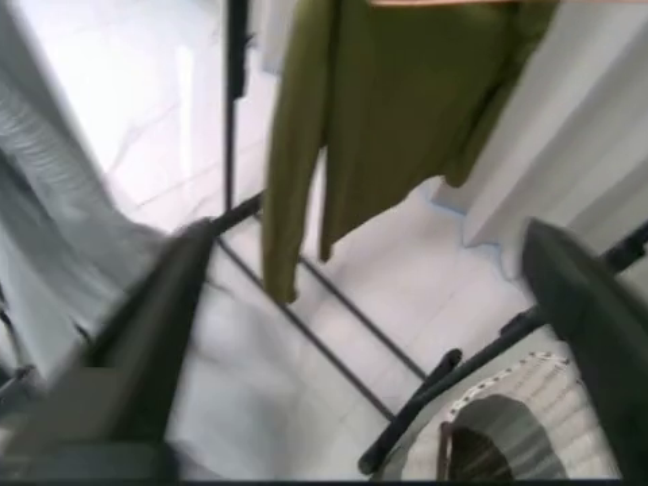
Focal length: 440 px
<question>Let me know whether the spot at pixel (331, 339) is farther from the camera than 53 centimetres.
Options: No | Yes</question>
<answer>Yes</answer>
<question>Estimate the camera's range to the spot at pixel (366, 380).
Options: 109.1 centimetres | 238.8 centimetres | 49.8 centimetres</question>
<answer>109.1 centimetres</answer>
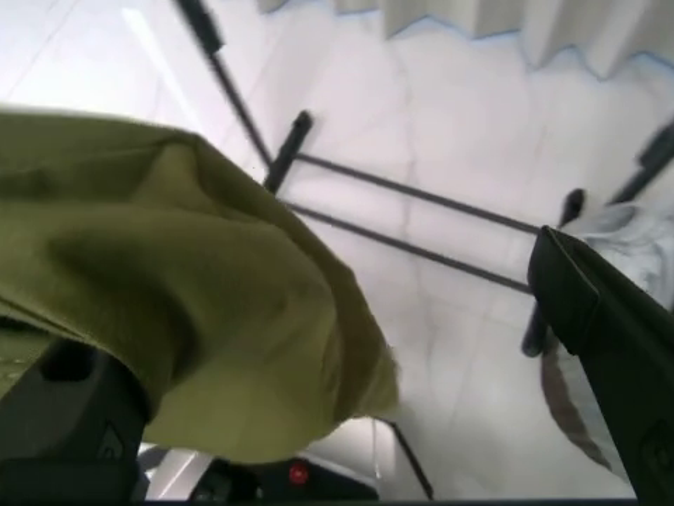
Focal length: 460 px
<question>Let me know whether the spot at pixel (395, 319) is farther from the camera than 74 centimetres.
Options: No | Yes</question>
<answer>Yes</answer>
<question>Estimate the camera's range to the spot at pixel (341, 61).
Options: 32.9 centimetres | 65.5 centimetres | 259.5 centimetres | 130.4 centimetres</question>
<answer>130.4 centimetres</answer>
